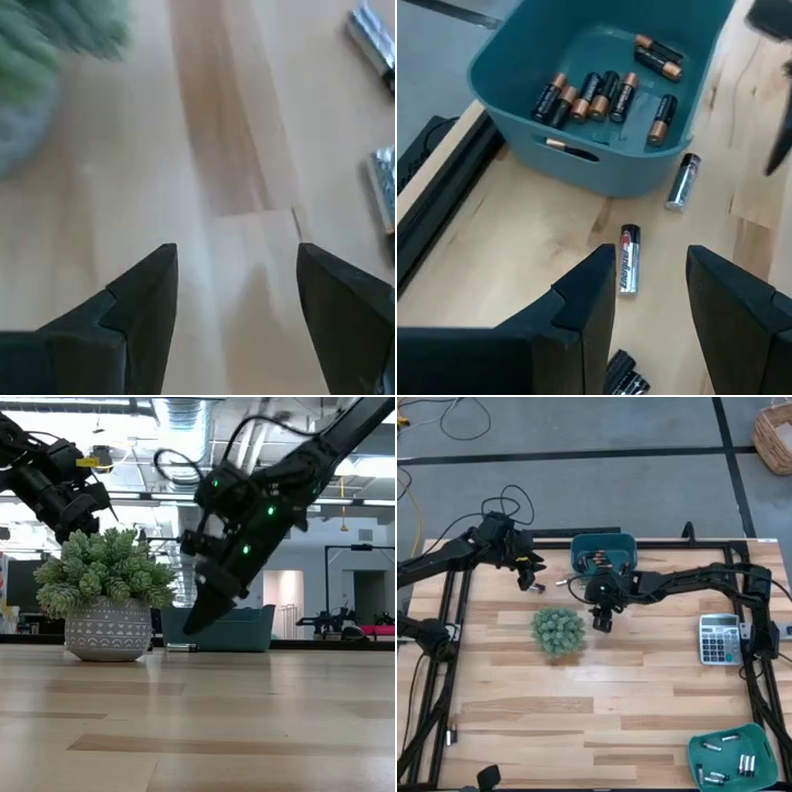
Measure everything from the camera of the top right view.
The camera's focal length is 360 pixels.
sensor-to-loose batteries at [629, 260] distance: 238 mm
the spot at pixel [742, 165] distance from the loose batteries at [629, 260]: 135 mm
real distance the spot at pixel [666, 80] to the spot at pixel [625, 373]: 247 mm
estimated depth of the spot at pixel [707, 125]: 311 mm
